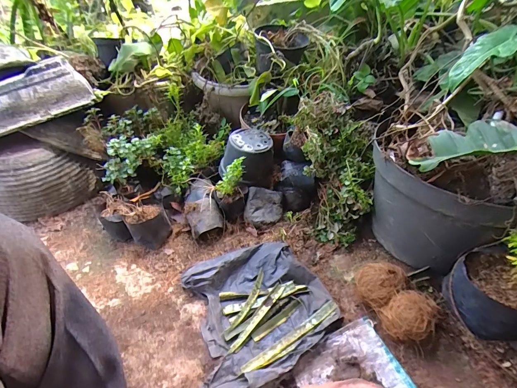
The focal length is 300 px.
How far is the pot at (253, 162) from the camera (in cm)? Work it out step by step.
Edge pixels: (248, 128), (248, 185)
Actual size ~ 17.2 cm
Apparent size = 185 - 128 = 57 px
Distance = focal length * actual size / apparent size = 300 * 17.2 / 57 = 90.5 cm
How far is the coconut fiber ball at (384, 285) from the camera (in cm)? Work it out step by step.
Edge pixels: (354, 282), (406, 282)
Actual size ~ 11.7 cm
Apparent size = 406 - 354 = 52 px
Distance = focal length * actual size / apparent size = 300 * 11.7 / 52 = 67.5 cm
